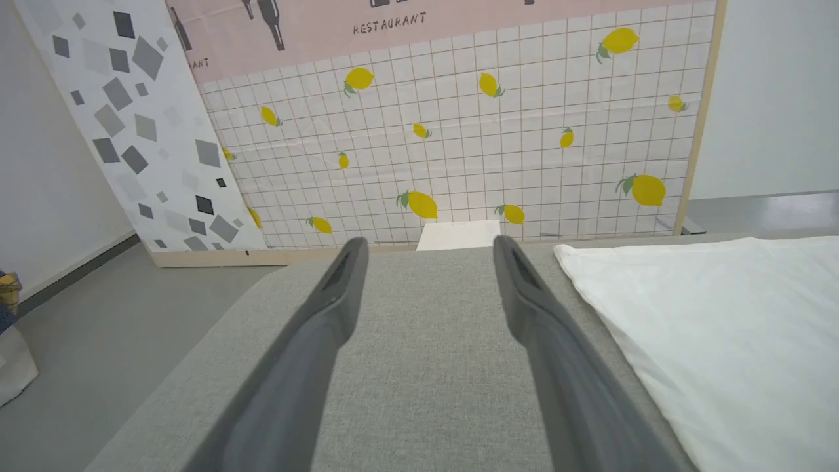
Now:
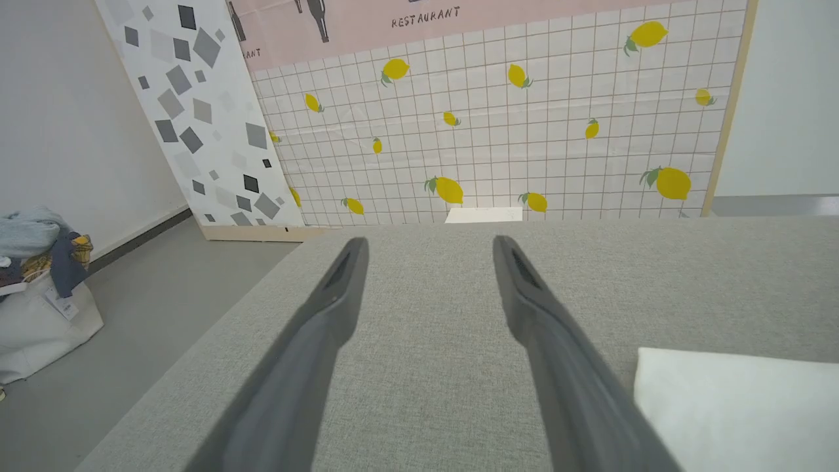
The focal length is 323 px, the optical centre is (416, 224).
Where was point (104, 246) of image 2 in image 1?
[35, 284]
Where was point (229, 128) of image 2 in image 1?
[176, 146]
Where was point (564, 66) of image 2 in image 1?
[537, 74]
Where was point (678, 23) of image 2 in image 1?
[649, 29]
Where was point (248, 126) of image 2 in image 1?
[198, 142]
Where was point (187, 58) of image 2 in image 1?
[126, 69]
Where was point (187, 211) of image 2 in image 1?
[134, 237]
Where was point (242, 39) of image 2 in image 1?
[188, 48]
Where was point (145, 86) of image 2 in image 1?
[80, 102]
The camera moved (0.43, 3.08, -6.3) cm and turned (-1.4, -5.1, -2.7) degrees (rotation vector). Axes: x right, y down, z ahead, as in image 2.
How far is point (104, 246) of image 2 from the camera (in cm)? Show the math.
In image 1: (35, 284)
Lens distortion: too large to triangulate
Depth ≈ 146.0 cm
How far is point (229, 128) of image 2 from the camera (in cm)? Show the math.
In image 1: (176, 146)
Lens distortion: small
Corrected for the turn = (176, 146) rotated by (1.4, 5.1, 2.7) degrees = (220, 132)
Parallax in x = 220 - 229 = -9 px, too small to triangulate
Depth ≈ 113.1 cm
